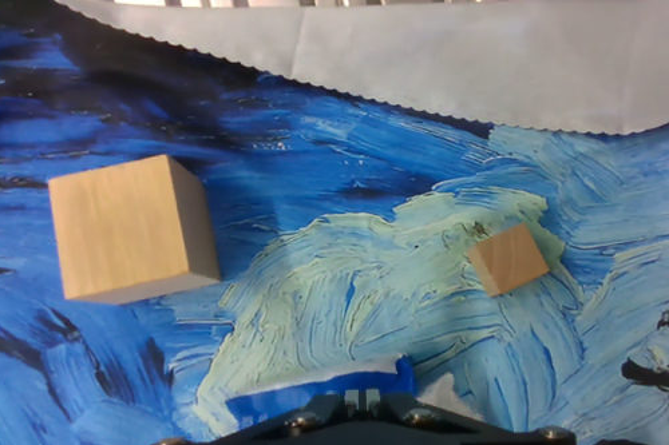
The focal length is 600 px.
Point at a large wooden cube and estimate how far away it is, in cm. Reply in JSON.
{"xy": [130, 211], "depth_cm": 28.6}
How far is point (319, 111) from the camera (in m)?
0.352
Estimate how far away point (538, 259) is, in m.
0.312
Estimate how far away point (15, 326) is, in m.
0.330
